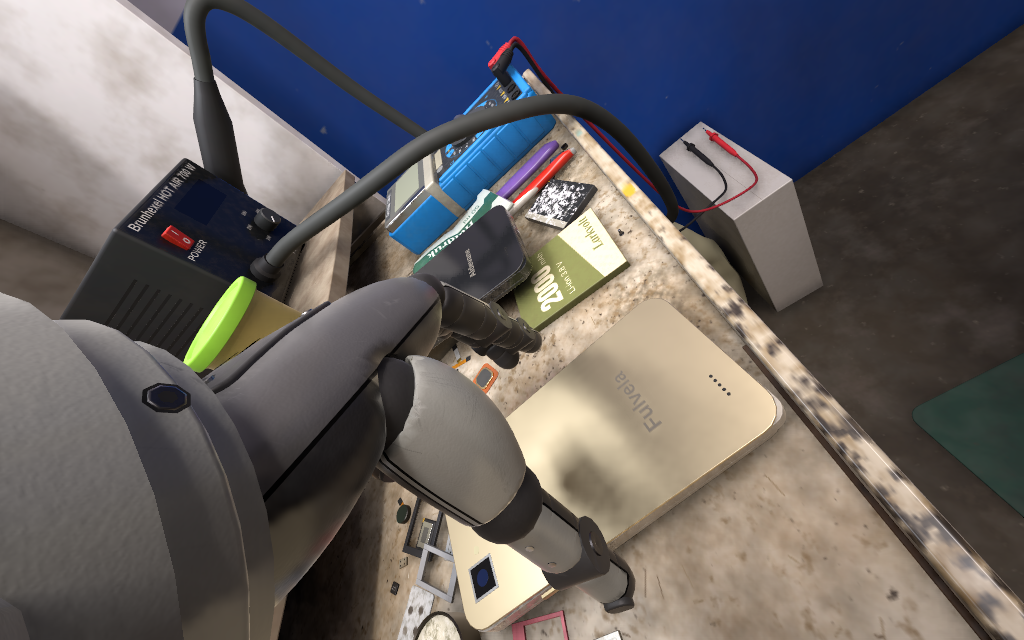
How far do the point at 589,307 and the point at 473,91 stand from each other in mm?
569

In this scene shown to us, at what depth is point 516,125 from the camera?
31.7 cm

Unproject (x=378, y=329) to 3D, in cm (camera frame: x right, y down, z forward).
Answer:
(-2.7, 0.2, 8.1)

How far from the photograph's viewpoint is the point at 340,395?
6.3cm

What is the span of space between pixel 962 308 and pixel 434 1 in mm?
912

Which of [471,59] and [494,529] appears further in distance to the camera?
[471,59]

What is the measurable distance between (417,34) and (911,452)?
0.940 meters

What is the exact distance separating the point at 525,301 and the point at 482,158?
0.159m

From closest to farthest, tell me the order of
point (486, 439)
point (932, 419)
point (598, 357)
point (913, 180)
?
point (486, 439) → point (598, 357) → point (932, 419) → point (913, 180)

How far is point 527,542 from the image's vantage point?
92 mm

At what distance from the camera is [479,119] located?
265mm

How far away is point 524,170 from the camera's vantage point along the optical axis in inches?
12.29

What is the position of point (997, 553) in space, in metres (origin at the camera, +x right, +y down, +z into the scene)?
(0.598, 0.287, 0.483)

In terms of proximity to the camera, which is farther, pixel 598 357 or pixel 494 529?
pixel 598 357

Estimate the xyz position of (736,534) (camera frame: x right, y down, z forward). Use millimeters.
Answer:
(71, 68, 124)

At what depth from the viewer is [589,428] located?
162mm

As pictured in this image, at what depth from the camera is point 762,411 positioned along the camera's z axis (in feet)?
0.411

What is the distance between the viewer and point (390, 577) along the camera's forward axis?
0.212m

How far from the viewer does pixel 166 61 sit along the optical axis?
0.360m

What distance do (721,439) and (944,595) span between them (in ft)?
0.183

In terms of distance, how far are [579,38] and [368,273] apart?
0.495 metres

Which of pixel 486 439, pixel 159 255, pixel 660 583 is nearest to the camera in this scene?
pixel 486 439

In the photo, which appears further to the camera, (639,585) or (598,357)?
(598,357)
